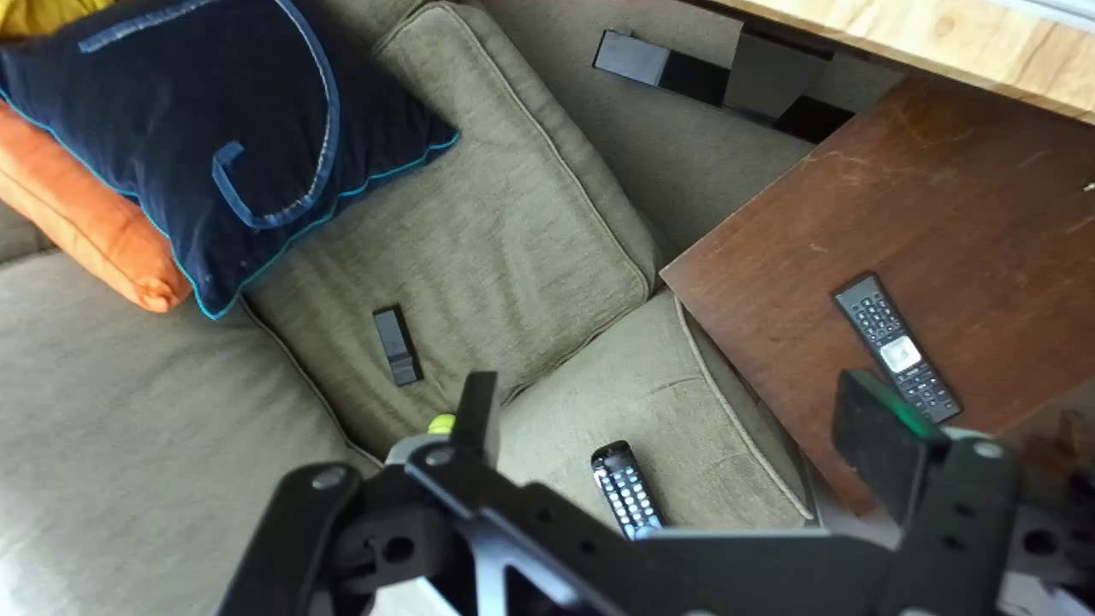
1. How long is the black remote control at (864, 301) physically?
Around 19.4 cm long.
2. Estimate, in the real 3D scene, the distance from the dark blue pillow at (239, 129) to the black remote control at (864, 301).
About 77.7 cm, straight-line.
